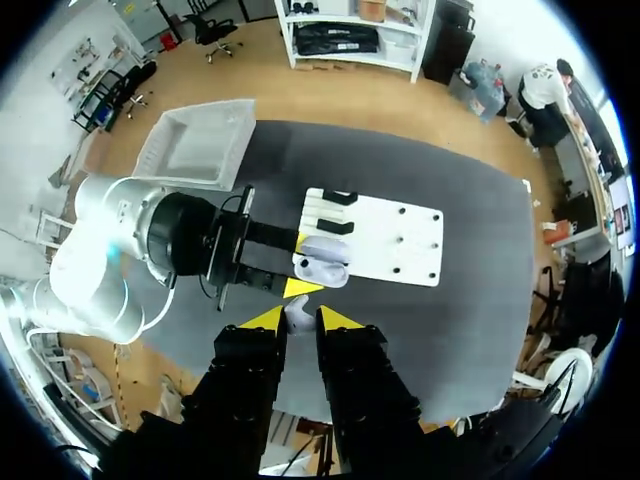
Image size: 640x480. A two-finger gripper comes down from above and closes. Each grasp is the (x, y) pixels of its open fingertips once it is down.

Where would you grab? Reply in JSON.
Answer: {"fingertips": [[333, 240], [336, 219]]}

